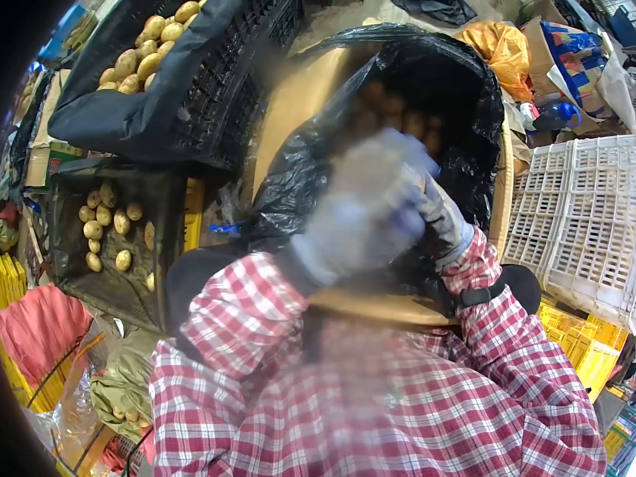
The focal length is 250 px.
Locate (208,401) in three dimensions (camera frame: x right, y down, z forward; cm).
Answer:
(-11.0, 14.8, 17.5)

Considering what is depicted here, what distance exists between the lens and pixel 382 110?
0.519 meters

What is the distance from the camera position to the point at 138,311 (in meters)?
0.529

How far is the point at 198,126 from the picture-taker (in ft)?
1.251

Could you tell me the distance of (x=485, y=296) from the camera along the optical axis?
0.844ft

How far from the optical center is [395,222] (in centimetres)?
20.1

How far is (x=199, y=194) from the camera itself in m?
0.650

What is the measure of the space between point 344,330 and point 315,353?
0.216 feet

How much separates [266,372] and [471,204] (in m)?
0.466

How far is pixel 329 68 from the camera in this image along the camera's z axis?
30.7 cm

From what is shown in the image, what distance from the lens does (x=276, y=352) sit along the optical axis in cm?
32.9

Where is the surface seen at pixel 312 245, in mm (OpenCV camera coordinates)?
(-6, 7, 246)

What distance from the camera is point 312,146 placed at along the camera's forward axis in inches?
12.35

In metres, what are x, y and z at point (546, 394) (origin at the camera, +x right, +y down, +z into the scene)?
(0.210, 0.152, 0.116)
